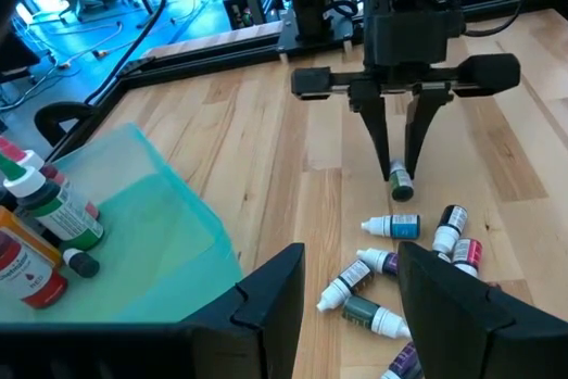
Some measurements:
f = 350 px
Suppose a toss meant for the small dark food coloring bottle at pixel (356, 276) hit the small red bottle at pixel (13, 267) instead. Did it go wide to the left or right of the target, as seen by the camera?
=> left
To set a cup at the far left of the pair in the image, next to which object should it go, the small red bottle at pixel (13, 267) or the small dark food coloring bottle at pixel (356, 276)?
=> the small red bottle
